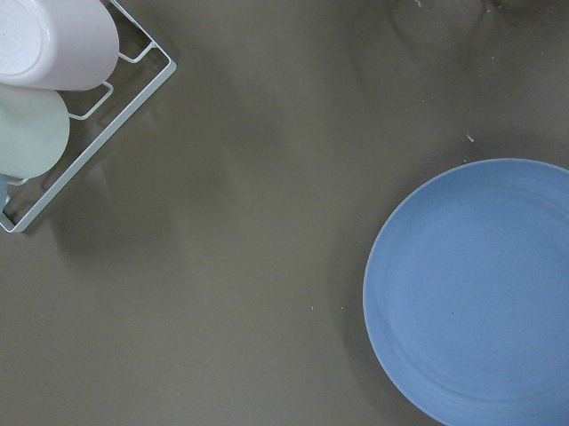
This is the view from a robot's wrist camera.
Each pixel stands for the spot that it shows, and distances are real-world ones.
- Q: distance between point (81, 335) and point (88, 47)? Reply in plain English.
- The distance is about 267 mm.
- How far off is point (547, 271) from whoever took this picture? Reply in plain English.
- Point (547, 271) sits about 347 mm away.
- Say which is more distant from the camera: point (483, 183) or point (81, 335). Reply in plain English.
- I think point (81, 335).
- Which one is more in the foreground, point (518, 170) or point (88, 47)? Reply in plain English.
- Point (88, 47) sits closer.
- Point (552, 91) from point (518, 170), distance? Reply in plain English.
- Around 80 mm, point to point.
- Find the distance between point (552, 91) and the camera. Reply in plain English.
- 350 mm.
